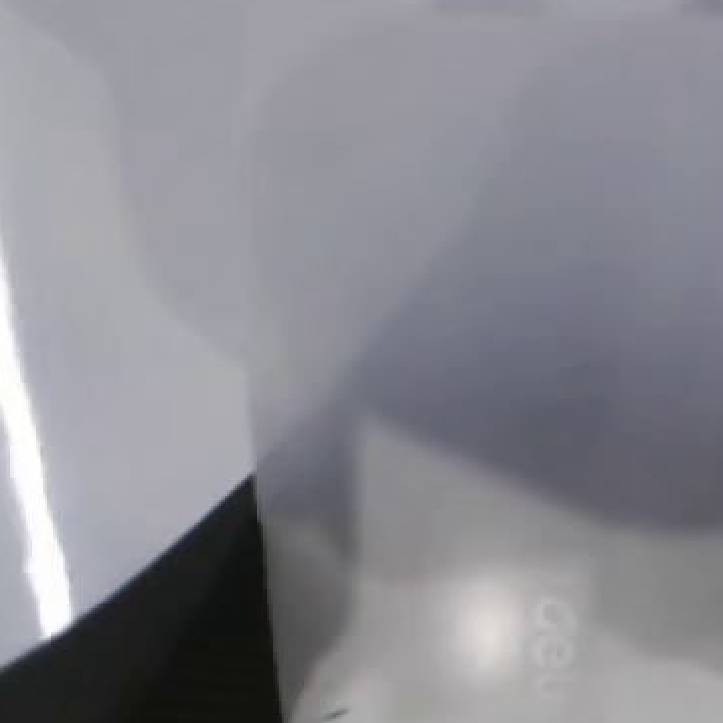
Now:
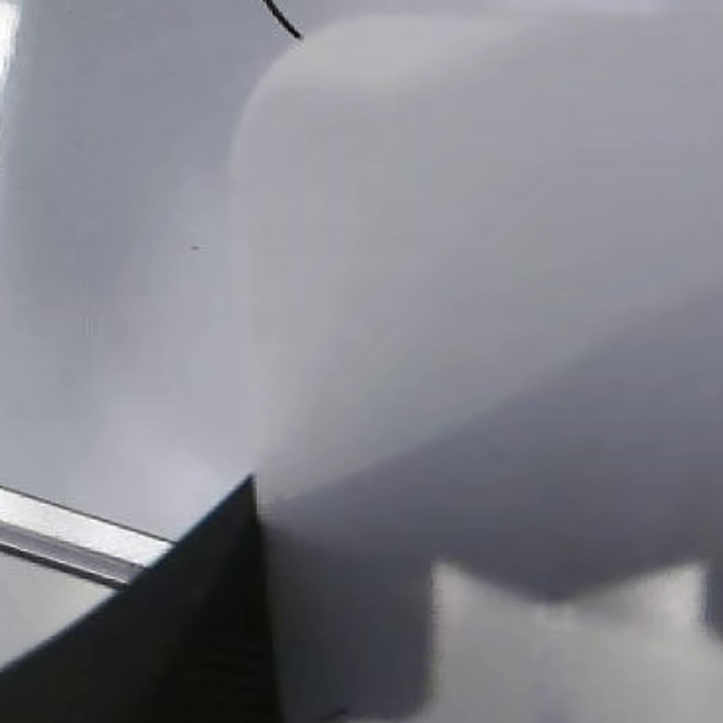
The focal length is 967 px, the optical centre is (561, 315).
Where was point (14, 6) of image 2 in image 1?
out of view
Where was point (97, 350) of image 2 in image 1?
out of view
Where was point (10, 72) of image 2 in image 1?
out of view
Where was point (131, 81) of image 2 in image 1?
out of view
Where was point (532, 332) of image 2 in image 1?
out of view
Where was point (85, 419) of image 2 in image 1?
out of view
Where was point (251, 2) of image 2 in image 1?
out of view
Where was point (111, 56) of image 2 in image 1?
out of view
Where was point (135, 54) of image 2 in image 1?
out of view
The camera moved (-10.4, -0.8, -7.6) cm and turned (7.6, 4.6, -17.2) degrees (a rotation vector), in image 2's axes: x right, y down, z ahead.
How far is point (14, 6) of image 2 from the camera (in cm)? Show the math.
In image 1: out of view, so can't triangulate
Estimated depth: about 27.5 cm
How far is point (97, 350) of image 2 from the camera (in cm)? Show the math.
In image 1: out of view, so can't triangulate
Estimated depth: about 29.4 cm
